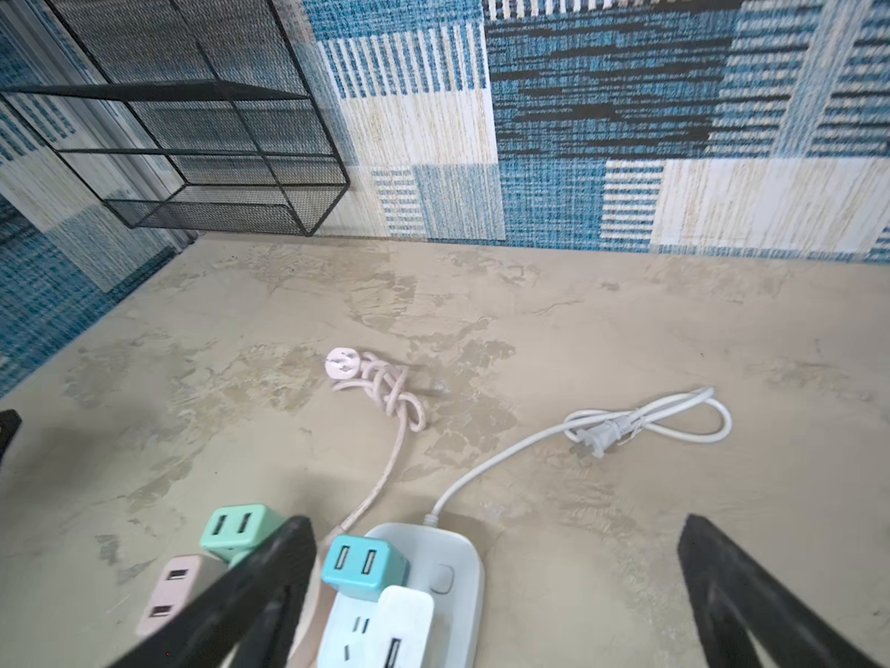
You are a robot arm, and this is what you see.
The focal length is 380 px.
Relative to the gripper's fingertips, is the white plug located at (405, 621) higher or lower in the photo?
lower
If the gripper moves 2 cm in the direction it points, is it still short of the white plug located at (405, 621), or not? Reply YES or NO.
YES
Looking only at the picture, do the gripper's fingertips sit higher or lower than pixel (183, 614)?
higher
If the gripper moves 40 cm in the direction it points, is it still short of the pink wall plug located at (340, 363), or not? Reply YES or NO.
NO
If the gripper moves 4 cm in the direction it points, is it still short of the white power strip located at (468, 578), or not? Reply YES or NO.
YES
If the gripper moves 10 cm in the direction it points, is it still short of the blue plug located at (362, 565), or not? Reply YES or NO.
NO
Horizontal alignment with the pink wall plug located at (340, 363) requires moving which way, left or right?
left
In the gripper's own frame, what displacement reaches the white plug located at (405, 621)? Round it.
0.05 m left, then 0.13 m down, then 0.05 m forward
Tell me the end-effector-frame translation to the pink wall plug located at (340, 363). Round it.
0.16 m left, then 0.12 m down, then 0.28 m forward
